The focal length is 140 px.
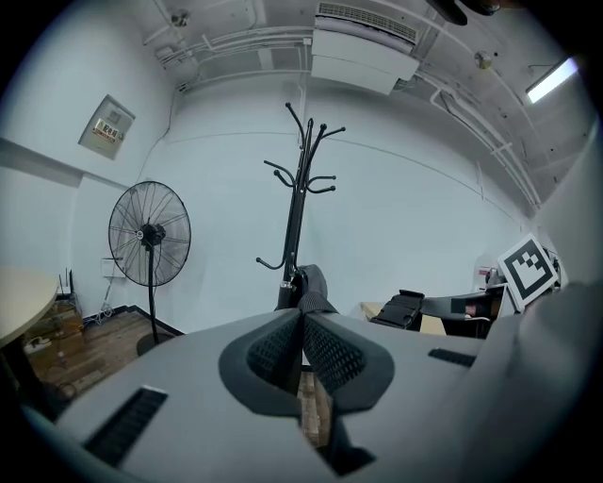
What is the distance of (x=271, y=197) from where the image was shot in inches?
47.52

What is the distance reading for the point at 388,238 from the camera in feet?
3.921

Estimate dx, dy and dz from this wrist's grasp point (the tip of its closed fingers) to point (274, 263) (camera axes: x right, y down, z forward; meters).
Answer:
(-0.234, 0.137, 1.055)

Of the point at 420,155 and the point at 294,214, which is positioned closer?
the point at 294,214

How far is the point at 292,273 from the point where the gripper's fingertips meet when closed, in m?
0.473

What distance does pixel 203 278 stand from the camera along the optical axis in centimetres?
115.0

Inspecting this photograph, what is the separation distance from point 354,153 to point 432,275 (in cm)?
152.2

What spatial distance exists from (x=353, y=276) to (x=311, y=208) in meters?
0.693

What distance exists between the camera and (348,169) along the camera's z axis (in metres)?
1.234

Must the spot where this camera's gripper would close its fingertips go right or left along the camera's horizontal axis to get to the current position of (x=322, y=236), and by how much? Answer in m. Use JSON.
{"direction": "right", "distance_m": 0.168}

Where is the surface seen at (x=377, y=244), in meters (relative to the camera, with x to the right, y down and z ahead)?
(0.678, 0.036, 1.191)

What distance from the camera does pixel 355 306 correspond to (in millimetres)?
1160

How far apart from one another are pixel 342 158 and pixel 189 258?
5.751 feet

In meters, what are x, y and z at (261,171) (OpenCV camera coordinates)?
(-0.377, -0.651, 1.230)

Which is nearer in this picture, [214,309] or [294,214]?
[294,214]

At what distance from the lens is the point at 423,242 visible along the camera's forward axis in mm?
1196

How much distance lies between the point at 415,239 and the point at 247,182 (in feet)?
5.648

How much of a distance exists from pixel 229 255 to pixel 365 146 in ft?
5.573

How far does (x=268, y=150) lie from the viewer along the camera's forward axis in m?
1.249

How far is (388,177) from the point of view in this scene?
123.3 cm

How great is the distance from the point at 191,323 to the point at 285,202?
1542mm

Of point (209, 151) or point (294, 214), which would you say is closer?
point (294, 214)

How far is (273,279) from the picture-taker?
1.157 m

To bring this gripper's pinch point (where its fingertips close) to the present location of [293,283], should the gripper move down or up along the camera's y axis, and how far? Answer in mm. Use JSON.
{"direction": "down", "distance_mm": 124}

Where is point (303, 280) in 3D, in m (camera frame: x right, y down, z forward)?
(0.009, 0.167, 0.582)
